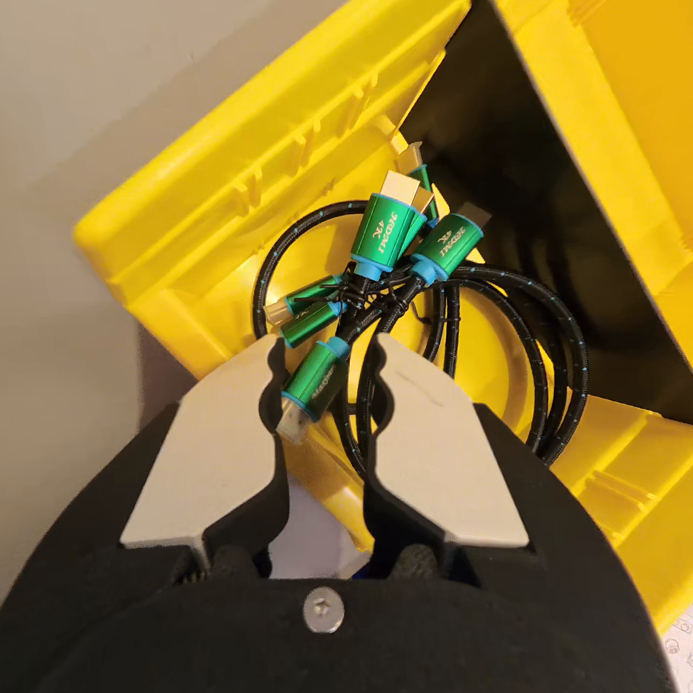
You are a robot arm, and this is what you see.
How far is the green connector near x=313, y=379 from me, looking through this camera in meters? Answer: 0.132 meters
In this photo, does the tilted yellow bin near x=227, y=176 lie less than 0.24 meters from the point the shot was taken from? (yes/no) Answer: yes
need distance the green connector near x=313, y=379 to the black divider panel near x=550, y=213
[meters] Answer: 0.115 meters
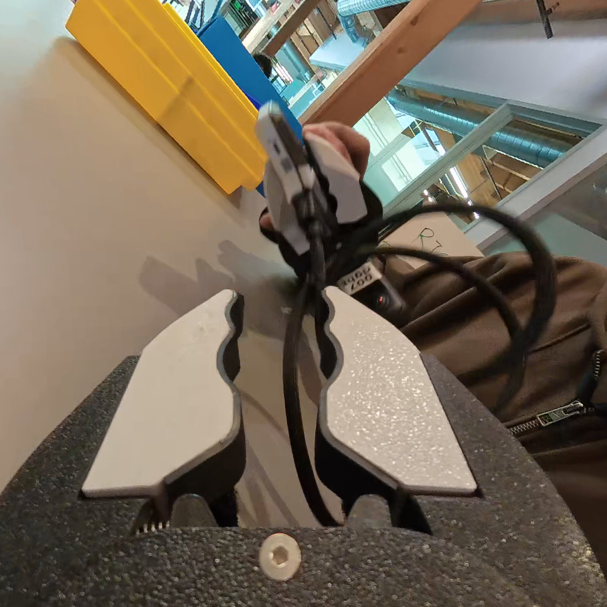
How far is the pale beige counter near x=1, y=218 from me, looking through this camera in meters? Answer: 0.169 meters
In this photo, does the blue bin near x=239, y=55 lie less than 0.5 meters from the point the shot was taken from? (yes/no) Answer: no
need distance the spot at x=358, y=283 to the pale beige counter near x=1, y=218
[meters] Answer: 0.267 meters
